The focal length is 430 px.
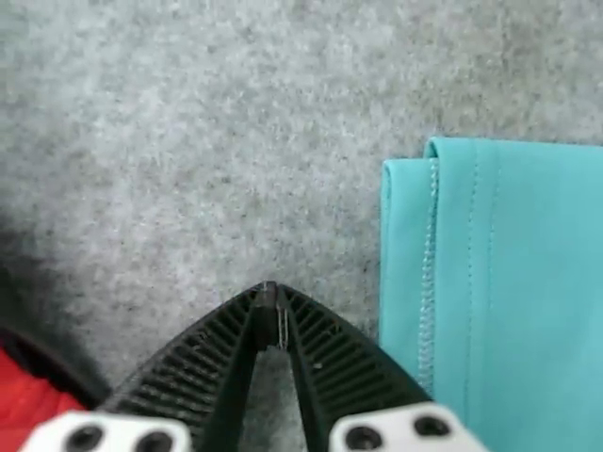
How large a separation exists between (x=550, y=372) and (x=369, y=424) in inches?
2.92

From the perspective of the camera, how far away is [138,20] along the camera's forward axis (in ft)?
0.408

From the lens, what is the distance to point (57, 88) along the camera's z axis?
0.123 metres

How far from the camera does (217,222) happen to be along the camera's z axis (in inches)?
4.92

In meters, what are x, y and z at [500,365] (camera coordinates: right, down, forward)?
(0.057, 0.040, 0.118)

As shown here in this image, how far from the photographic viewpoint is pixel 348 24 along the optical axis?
127mm

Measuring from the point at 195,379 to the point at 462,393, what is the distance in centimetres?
7.3

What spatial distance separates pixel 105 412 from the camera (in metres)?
0.080

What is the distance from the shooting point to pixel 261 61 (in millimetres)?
125

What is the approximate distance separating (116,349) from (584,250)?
0.446 ft

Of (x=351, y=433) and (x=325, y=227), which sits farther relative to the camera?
(x=325, y=227)

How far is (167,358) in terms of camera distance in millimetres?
93

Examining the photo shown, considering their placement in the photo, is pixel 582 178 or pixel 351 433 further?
pixel 582 178

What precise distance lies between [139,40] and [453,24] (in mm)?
92

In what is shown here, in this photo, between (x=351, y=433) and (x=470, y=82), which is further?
(x=470, y=82)

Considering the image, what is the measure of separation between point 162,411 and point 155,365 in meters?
0.013

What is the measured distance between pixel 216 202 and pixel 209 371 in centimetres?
5.0

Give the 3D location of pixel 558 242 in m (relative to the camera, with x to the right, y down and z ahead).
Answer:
(0.074, 0.006, 0.120)

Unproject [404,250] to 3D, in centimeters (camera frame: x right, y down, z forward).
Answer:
(3.1, 0.8, 11.8)

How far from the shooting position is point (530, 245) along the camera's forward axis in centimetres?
11.9

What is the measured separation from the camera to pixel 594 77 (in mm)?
129
